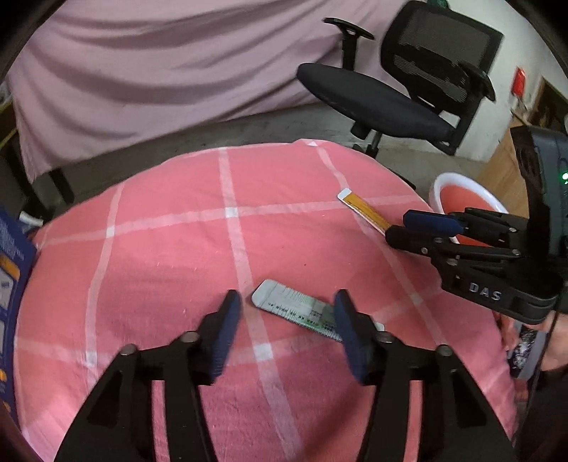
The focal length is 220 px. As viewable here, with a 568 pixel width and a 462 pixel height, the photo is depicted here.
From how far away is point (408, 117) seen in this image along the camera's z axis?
0.360 m

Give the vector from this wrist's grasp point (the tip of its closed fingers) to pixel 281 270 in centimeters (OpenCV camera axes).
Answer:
(-0.2, -1.6, 0.1)

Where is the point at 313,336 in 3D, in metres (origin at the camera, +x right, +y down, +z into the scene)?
(0.015, 0.051, 0.107)

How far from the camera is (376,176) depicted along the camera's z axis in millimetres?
212

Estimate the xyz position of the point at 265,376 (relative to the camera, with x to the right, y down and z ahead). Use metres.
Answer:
(-0.009, 0.065, 0.089)

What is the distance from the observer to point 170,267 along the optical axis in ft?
0.394

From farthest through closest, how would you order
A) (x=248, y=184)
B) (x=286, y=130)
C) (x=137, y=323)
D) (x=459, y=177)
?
(x=286, y=130), (x=459, y=177), (x=248, y=184), (x=137, y=323)

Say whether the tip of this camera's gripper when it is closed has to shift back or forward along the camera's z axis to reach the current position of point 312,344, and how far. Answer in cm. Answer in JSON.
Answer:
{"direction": "back", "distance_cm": 2.6}

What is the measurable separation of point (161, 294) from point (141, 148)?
99.0cm

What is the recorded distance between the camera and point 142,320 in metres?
0.095

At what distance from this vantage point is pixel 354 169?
21.1cm

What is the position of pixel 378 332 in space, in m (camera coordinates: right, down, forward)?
(0.038, 0.037, 0.077)

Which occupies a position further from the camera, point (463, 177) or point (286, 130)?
point (286, 130)

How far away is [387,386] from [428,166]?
1.708 m

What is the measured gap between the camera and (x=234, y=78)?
63.8 cm

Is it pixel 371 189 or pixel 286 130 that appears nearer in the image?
pixel 371 189

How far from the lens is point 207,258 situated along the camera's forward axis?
129 millimetres

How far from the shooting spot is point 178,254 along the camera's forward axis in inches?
4.98

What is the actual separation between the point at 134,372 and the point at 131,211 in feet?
0.444

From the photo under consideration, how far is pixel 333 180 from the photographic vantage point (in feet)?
0.638

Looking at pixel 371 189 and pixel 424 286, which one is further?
pixel 371 189

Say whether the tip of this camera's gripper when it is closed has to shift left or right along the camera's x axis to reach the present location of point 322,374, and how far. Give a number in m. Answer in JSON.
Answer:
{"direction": "right", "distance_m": 0.019}

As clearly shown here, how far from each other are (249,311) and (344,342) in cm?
5.2

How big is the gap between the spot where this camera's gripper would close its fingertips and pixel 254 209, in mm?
68

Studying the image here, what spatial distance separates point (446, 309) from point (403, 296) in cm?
4.2

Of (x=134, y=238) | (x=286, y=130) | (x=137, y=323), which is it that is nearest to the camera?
(x=137, y=323)

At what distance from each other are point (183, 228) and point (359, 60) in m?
1.044
